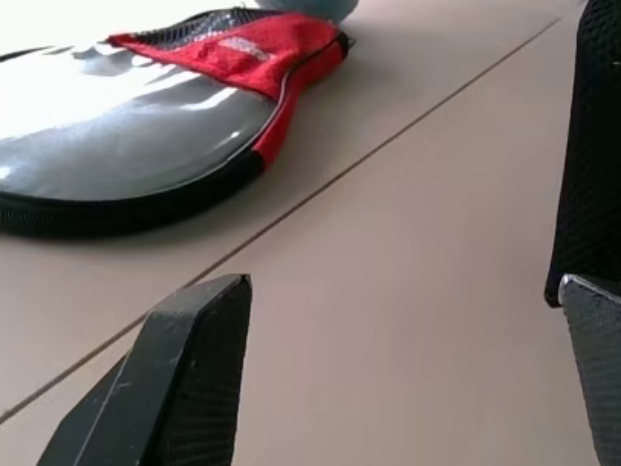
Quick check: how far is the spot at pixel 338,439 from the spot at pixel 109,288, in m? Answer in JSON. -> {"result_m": 0.109}
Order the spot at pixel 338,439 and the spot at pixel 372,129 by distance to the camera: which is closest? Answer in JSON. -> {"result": "spot at pixel 338,439"}
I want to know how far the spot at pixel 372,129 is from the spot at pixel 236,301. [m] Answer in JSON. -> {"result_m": 0.272}
